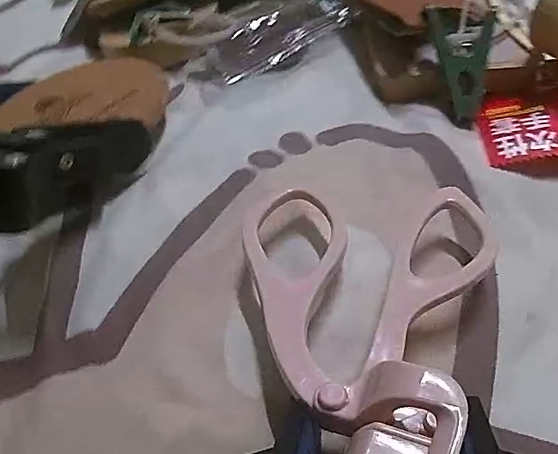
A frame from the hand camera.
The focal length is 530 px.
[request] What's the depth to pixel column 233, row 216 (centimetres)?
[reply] 17.3cm
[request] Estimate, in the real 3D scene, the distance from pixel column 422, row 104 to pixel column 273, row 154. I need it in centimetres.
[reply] 6.9cm
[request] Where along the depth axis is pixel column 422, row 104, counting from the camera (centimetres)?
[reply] 21.4cm
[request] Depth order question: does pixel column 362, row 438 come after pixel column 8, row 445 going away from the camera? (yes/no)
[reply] no
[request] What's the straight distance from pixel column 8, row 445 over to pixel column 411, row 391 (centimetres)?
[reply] 10.9cm
